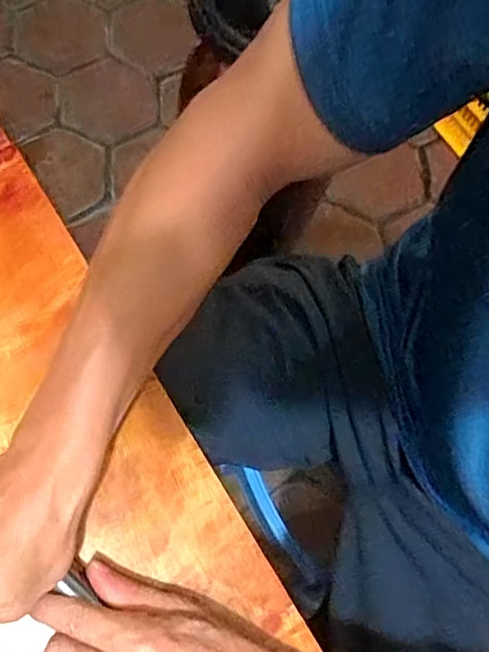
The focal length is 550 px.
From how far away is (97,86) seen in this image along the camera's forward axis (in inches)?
50.36

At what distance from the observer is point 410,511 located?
49.8cm

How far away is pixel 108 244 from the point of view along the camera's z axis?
0.33 m

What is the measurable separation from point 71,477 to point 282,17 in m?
0.26

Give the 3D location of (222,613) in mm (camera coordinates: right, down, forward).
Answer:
(-16, 181, 325)

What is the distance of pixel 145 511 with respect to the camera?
0.34 m

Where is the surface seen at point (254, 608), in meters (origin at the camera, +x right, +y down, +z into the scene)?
(0.004, 0.179, 0.331)

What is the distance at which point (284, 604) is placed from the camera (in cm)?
33.7

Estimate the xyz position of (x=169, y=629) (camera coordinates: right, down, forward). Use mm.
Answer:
(-40, 160, 266)

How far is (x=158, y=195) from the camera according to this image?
33.3 centimetres

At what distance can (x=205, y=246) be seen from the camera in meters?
0.34

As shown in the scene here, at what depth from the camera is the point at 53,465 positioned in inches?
11.10

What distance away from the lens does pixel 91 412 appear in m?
0.30

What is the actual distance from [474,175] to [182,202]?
145 millimetres
